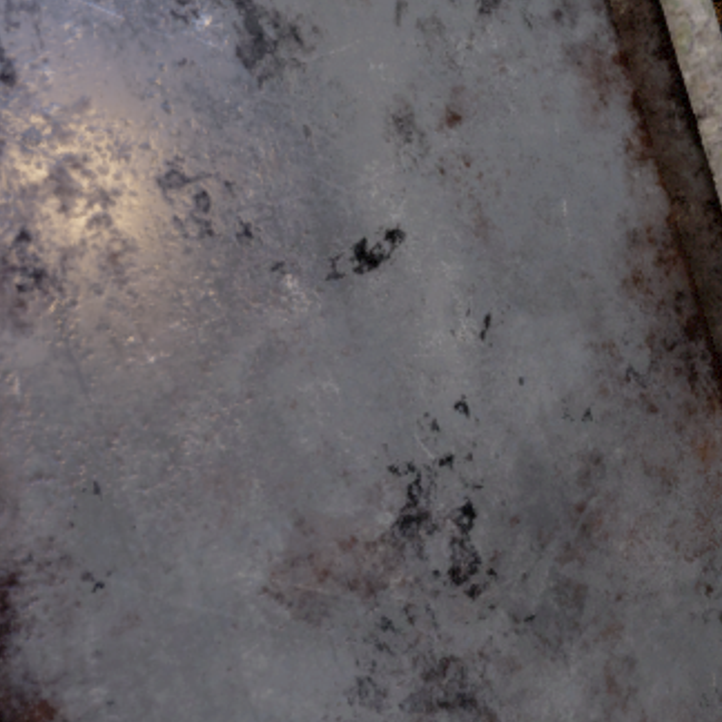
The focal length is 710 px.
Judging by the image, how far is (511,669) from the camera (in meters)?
0.94

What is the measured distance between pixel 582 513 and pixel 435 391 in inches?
10.7

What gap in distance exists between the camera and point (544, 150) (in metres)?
0.95

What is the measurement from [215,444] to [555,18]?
0.72 metres

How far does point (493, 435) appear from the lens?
0.93m

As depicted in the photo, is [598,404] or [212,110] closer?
[212,110]

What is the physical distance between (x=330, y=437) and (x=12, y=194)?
45cm

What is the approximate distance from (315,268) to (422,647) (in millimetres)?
494

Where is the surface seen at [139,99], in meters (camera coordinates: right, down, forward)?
(-0.25, -0.30, 0.82)

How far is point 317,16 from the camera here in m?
0.87

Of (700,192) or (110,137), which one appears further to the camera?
(700,192)

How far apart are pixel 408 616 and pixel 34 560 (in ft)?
1.45

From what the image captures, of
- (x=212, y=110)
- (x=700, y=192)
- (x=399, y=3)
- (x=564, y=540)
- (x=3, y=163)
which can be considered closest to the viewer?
(x=3, y=163)

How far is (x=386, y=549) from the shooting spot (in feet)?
2.94

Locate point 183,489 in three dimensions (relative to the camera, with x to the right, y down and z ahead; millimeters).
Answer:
(-202, 146, 832)

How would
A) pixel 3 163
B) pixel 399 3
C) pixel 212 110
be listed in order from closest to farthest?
pixel 3 163
pixel 212 110
pixel 399 3

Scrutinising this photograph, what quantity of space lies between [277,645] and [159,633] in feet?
0.45

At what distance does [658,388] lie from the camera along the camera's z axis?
997 mm

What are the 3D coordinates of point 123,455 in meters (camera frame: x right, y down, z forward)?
(-0.27, 0.11, 0.82)

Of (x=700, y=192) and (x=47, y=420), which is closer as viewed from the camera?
(x=47, y=420)

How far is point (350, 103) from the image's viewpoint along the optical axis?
880mm

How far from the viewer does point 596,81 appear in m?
0.97

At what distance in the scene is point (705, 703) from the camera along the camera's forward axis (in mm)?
1020
